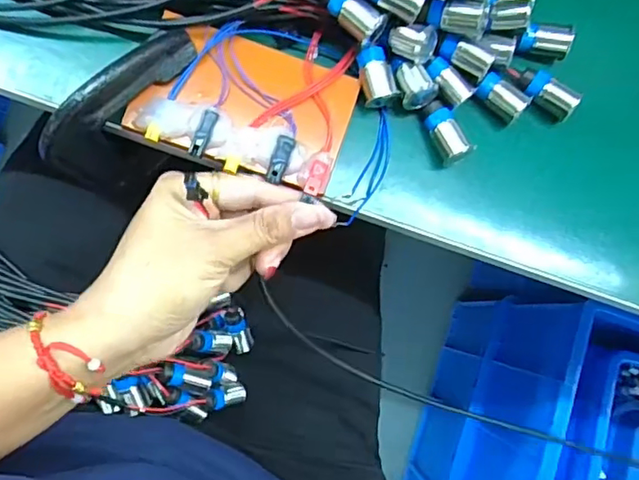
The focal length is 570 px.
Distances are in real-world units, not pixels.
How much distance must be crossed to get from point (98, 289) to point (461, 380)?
74.0cm

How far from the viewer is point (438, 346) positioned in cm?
106.5

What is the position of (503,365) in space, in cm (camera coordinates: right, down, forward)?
(25.8, 17.6, 79.5)

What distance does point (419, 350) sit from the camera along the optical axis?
3.523 feet

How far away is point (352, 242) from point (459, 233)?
202 millimetres

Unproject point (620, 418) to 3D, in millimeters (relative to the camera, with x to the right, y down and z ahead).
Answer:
(358, 213, 674)

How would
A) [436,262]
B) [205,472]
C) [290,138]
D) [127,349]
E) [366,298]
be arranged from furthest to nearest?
[436,262] → [366,298] → [205,472] → [290,138] → [127,349]

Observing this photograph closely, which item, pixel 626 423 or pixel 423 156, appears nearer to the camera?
pixel 423 156

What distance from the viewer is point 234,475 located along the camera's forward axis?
1.298 ft

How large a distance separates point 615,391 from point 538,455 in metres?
0.142

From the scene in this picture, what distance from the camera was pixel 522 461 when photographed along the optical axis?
2.189 feet

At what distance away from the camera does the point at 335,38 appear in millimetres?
328

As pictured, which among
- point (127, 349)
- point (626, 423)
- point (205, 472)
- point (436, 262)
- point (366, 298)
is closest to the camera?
point (127, 349)

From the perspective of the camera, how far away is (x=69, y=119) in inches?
11.12

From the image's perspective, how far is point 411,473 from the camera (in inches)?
39.65

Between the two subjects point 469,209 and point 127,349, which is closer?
point 127,349

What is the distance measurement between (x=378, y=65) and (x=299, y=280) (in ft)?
0.812

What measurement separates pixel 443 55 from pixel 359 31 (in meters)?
0.052

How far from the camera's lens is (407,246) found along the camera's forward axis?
1.072 meters

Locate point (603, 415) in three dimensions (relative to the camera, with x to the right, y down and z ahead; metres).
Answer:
(0.329, 0.204, 0.657)

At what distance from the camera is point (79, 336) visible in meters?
0.274

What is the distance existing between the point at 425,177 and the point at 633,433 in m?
0.512

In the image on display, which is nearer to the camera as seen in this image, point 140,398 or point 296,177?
point 296,177
